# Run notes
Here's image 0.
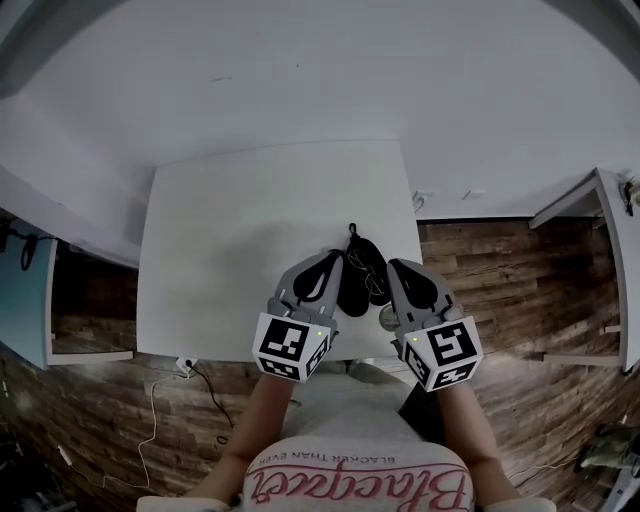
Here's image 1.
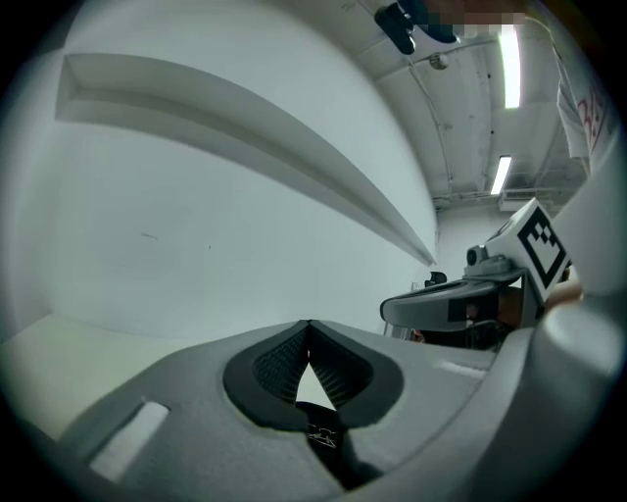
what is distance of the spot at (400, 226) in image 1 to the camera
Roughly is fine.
The spot at (400, 226) in image 1 has a depth from the camera of 123cm.
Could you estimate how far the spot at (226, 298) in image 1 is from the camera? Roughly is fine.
The distance between the lens and the spot at (226, 298) in image 1 is 41cm.
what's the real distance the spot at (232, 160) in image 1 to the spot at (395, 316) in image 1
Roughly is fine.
The direct distance between the spot at (232, 160) in image 1 and the spot at (395, 316) in image 1 works out to 58cm.
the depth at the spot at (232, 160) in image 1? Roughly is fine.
From the lens, the spot at (232, 160) in image 1 is about 41cm away.
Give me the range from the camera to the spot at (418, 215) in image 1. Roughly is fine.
From where the picture was taken, the spot at (418, 215) in image 1 is about 146cm away.
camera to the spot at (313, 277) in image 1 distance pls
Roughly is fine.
The spot at (313, 277) in image 1 appears at a camera distance of 65cm.
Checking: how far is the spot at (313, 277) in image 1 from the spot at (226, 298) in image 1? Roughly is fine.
The distance of the spot at (313, 277) in image 1 from the spot at (226, 298) in image 1 is about 36cm.
